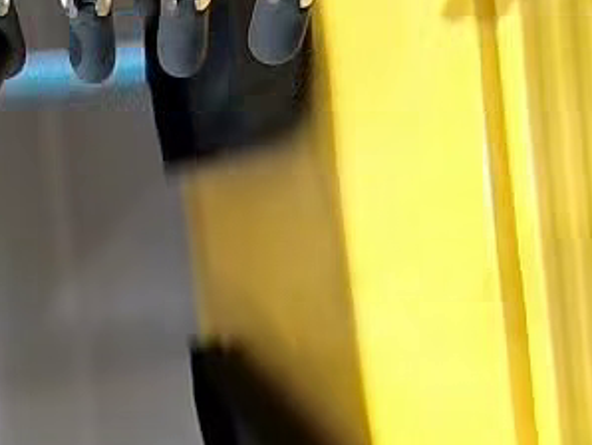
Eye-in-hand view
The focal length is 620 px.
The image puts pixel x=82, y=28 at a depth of 0.158 m.
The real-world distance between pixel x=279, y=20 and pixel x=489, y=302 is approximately 0.114 m.
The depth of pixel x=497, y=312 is 0.219 m.
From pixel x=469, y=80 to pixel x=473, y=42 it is 0.011 m.
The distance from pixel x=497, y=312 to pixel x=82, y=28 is 0.153 m.
